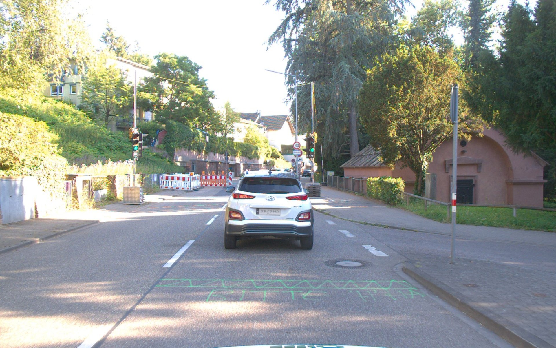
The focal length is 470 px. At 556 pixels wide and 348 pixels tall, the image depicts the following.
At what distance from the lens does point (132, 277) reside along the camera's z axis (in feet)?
23.0

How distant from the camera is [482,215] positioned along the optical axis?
1558cm

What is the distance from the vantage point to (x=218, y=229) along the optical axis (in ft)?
40.7

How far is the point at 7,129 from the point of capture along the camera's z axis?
1322cm

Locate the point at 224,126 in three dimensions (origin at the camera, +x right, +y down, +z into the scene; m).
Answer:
(-9.22, -6.78, 74.23)

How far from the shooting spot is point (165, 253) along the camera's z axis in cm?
909

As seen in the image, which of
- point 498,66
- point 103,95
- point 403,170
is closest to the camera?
point 498,66

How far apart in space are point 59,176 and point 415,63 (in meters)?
14.8

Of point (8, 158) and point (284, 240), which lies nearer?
point (284, 240)

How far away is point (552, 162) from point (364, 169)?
17092mm

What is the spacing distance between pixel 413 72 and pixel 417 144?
10.1ft

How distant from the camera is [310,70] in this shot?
40.1m

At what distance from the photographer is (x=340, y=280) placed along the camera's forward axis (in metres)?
6.83

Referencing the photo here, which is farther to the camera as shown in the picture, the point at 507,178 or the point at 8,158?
the point at 507,178

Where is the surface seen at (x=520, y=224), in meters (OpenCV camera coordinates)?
(6.94, 1.48, 13.62)

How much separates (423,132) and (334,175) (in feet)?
51.2

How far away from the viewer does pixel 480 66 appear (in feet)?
50.5

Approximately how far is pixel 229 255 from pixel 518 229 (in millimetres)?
8758

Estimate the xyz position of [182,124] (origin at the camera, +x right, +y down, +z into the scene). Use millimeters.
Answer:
(-11372, -5054, 53413)

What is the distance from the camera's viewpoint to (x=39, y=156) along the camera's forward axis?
1508 cm

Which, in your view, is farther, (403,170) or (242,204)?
(403,170)

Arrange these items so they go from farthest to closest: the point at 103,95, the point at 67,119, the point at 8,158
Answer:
the point at 103,95
the point at 67,119
the point at 8,158

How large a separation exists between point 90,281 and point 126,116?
5176 centimetres
